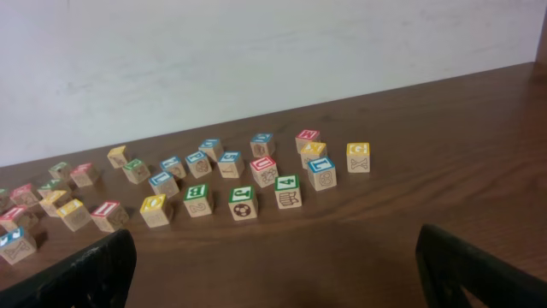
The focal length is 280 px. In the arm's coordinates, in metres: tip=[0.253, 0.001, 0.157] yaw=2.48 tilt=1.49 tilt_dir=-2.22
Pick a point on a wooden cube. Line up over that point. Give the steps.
Wooden cube: pixel (242, 202)
Going straight down, the gripper lands: below the picture
Gap right in the picture ≈ -0.065 m
Gap up in the picture ≈ 0.199 m
Picture right, in the arm's axes = (cos(yaw), sin(yaw)) = (cos(2.48), sin(2.48)) = (-0.789, 0.614)
Picture up, in the arm's axes = (-sin(yaw), cos(yaw)) = (-0.614, -0.789)
Move = gap right · picture right + gap up · picture up = -0.065 · (-0.789, 0.614) + 0.199 · (-0.614, -0.789) = (-0.071, -0.197) m
Target = tip + move = (0.253, 0.001) + (-0.071, -0.197) = (0.182, -0.196) m
Length of the move = √((-0.071)² + (-0.197)²) = 0.209 m
Lined up already (within 0.02 m)? 0.209 ≥ 0.02, so no
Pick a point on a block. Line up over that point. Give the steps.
Block: pixel (198, 196)
Going straight down, the gripper lands: below the picture
Gap right in the picture ≈ -0.124 m
Gap up in the picture ≈ 0.220 m
Picture right, in the arm's axes = (cos(yaw), sin(yaw)) = (cos(2.48), sin(2.48)) = (-0.789, 0.614)
Picture up, in the arm's axes = (-sin(yaw), cos(yaw)) = (-0.614, -0.789)
Move = gap right · picture right + gap up · picture up = -0.124 · (-0.789, 0.614) + 0.220 · (-0.614, -0.789) = (-0.037, -0.250) m
Target = tip + move = (0.253, 0.001) + (-0.037, -0.250) = (0.216, -0.249) m
Length of the move = √((-0.037)² + (-0.250)²) = 0.253 m
Lined up already (within 0.02 m)? 0.253 ≥ 0.02, so no
